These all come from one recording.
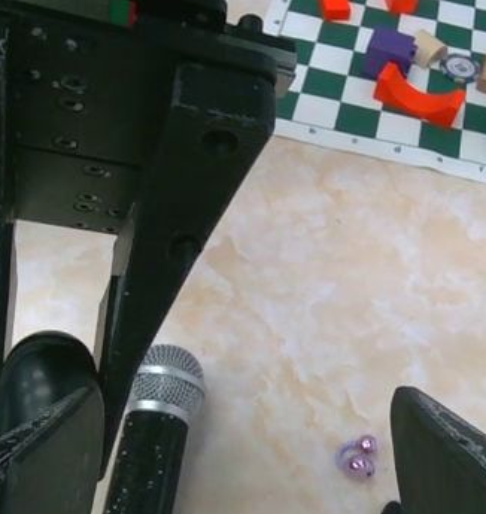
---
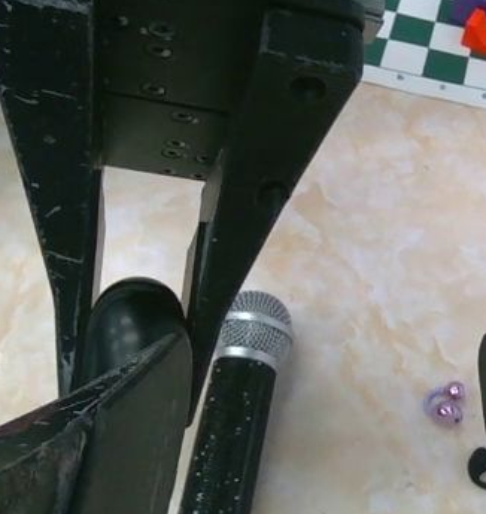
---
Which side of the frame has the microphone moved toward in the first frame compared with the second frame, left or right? left
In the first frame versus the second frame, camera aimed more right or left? right
